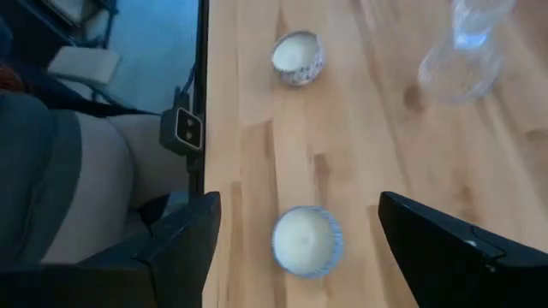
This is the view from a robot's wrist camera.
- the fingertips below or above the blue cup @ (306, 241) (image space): Above.
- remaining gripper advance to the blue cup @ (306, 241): 4.1 inches.
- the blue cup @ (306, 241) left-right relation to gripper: Right.
